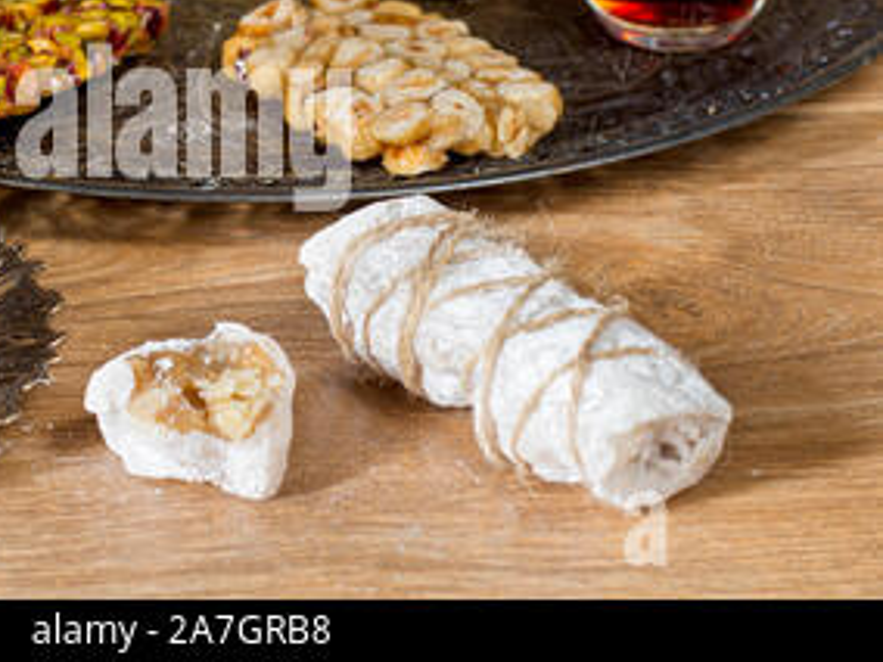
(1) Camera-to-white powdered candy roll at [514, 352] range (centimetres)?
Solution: 53.6 cm
